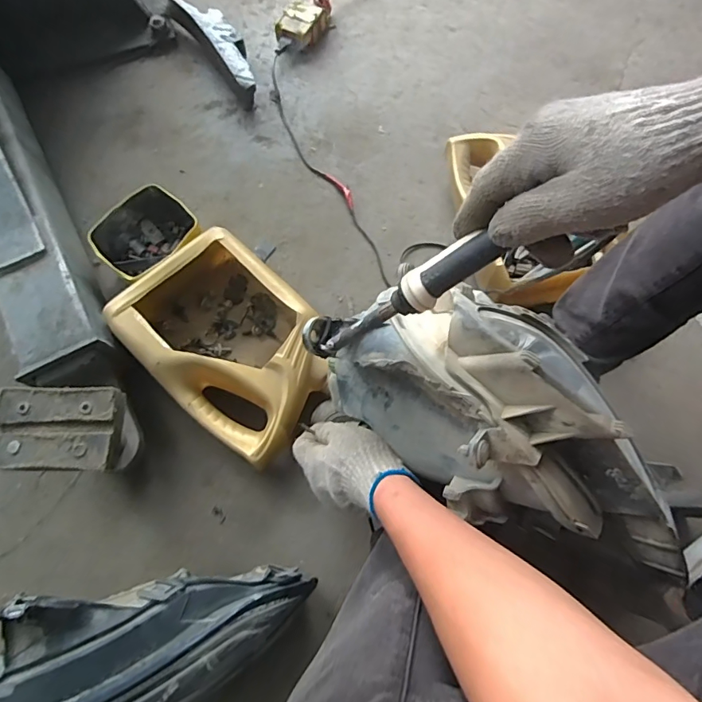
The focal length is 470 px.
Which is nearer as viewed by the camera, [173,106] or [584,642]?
[584,642]

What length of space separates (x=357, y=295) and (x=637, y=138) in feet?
1.668

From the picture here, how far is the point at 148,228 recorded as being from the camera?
72.6cm

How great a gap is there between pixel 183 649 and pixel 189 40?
3.305ft

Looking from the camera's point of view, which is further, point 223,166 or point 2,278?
point 223,166

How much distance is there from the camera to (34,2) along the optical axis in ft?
2.697

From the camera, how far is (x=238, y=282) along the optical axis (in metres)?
0.723

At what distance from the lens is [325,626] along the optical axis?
0.565 metres

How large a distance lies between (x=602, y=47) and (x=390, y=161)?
50.0cm

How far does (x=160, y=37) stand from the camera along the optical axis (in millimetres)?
896

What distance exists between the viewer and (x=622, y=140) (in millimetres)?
230

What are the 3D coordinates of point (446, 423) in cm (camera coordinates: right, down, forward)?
(8.1, 6.2, 40.6)

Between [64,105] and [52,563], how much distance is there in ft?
2.556

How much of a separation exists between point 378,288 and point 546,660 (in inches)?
22.04

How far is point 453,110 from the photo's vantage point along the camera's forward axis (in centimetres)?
85.0

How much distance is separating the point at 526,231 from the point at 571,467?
0.686ft

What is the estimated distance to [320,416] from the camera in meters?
0.606

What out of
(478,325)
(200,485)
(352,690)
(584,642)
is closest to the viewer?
(584,642)

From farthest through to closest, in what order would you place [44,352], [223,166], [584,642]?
1. [223,166]
2. [44,352]
3. [584,642]

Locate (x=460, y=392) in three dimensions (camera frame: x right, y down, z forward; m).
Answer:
(0.086, 0.033, 0.373)

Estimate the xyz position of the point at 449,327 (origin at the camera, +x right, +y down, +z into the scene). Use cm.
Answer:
(8.5, -2.0, 41.1)

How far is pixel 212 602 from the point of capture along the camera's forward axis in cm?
48.2
